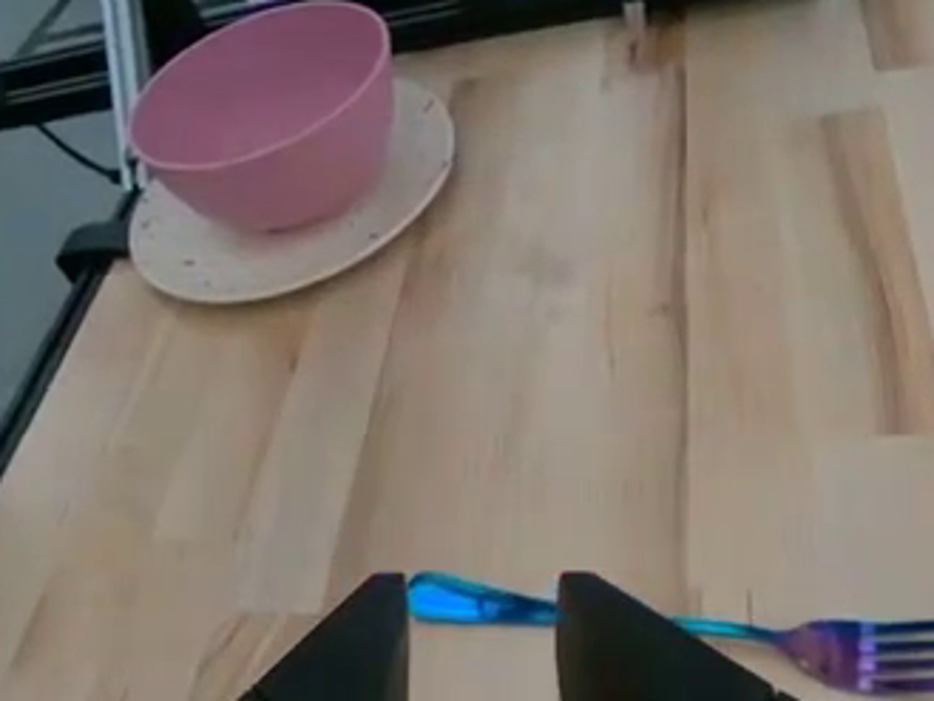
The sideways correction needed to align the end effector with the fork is one hundred fifty-two millimetres to the right.
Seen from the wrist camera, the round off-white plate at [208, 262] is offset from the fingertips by one hundred twenty-four millimetres to the left.
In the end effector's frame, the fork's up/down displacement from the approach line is one hundred seven millimetres down.
